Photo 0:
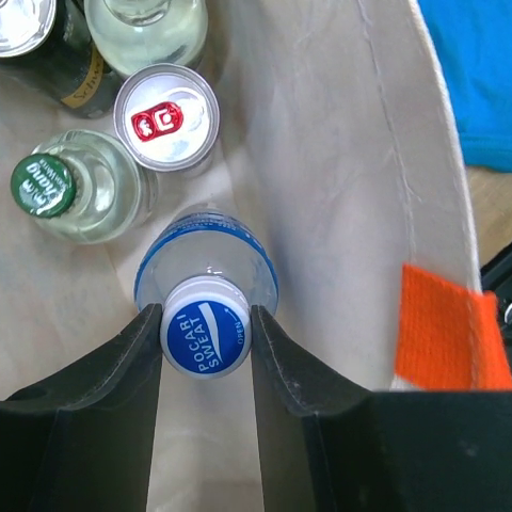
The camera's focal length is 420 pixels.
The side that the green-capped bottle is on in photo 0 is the left.
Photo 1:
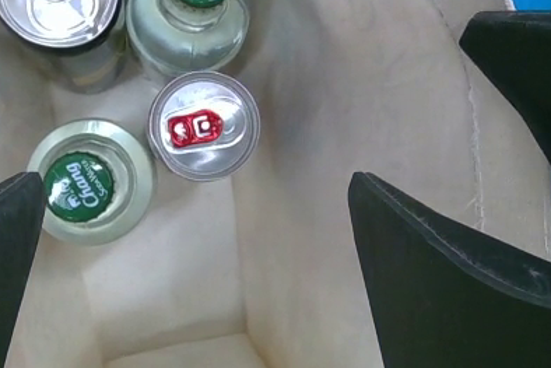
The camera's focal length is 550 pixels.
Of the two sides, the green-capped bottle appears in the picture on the left.
